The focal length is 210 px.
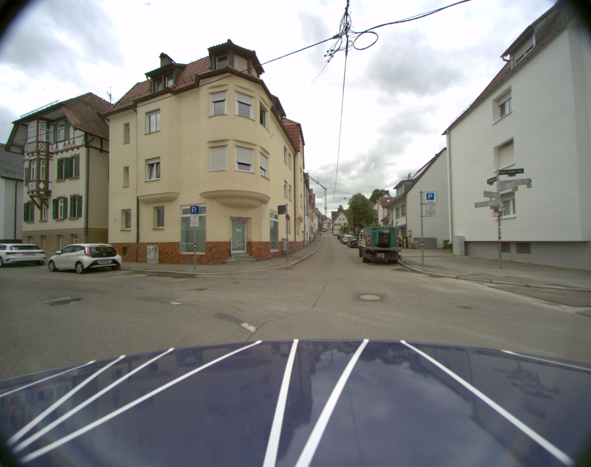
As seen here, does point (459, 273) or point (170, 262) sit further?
point (170, 262)

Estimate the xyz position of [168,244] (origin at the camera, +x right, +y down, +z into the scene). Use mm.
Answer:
(-7889, 545, 12755)

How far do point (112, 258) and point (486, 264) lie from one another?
2045cm

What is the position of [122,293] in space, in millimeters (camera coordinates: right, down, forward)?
(-5557, 1838, 6605)

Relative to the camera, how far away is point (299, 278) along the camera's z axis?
9306 millimetres

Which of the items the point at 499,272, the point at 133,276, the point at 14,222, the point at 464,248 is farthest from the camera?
the point at 14,222

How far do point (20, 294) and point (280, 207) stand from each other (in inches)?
517

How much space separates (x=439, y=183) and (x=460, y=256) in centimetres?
1250

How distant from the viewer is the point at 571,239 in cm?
815

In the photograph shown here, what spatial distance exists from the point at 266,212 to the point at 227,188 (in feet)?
10.6

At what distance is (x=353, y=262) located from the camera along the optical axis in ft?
49.6

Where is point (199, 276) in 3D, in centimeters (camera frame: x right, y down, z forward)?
(-451, 188, 966)

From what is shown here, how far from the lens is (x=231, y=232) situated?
1245 centimetres

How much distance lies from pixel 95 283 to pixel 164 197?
5.88m

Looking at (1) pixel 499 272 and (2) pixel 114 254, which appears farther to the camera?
(2) pixel 114 254

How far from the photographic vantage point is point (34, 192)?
17073mm

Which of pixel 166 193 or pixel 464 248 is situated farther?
pixel 464 248

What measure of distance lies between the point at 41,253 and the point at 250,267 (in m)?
14.1

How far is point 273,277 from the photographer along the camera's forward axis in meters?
9.04

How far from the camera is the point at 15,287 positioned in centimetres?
761

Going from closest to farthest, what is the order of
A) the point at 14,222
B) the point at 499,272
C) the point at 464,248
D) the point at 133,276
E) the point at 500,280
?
the point at 500,280 → the point at 499,272 → the point at 133,276 → the point at 464,248 → the point at 14,222

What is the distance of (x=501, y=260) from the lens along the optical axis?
11725mm

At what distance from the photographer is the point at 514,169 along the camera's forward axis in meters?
10.5
